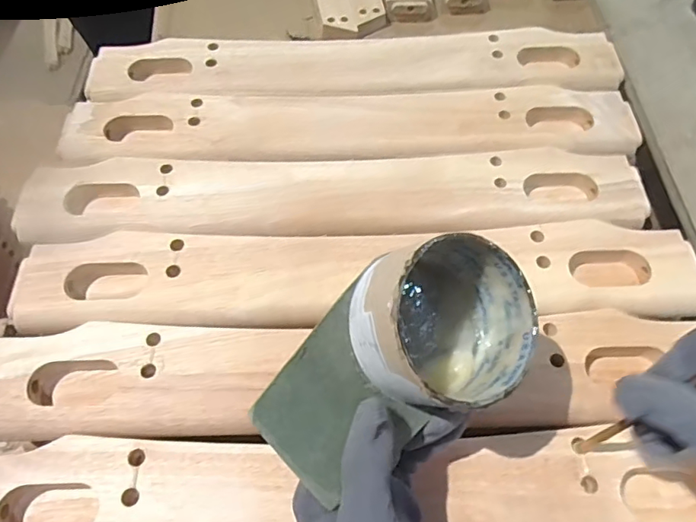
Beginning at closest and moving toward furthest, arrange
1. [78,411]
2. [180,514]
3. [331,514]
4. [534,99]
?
1. [331,514]
2. [180,514]
3. [78,411]
4. [534,99]

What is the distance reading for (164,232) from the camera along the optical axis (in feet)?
1.315

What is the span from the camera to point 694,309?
372 millimetres

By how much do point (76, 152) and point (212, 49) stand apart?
0.166m

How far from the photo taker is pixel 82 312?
0.367 metres

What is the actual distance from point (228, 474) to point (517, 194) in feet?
0.965

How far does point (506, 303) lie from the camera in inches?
10.78

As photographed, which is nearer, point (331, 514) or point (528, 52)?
point (331, 514)

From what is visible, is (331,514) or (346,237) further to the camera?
(346,237)

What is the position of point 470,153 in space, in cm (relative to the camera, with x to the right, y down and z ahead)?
(10.3, -9.0, 43.8)

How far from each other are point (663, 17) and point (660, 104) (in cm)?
12.9

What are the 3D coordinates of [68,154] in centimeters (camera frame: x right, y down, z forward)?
(-23.8, -9.0, 44.4)

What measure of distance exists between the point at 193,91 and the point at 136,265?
18.6 cm

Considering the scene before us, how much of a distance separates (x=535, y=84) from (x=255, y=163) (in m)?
0.267

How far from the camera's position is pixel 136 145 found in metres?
0.451

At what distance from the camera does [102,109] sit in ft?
1.531

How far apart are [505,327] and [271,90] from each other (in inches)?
12.52

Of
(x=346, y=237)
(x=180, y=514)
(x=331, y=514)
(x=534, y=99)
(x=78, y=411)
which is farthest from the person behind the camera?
(x=534, y=99)

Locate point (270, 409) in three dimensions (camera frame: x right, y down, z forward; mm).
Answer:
(-36, 69, 242)

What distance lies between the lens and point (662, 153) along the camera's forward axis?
0.451 metres

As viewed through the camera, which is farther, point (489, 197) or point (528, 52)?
point (528, 52)

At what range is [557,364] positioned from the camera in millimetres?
347

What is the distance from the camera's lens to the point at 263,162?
0.438 metres
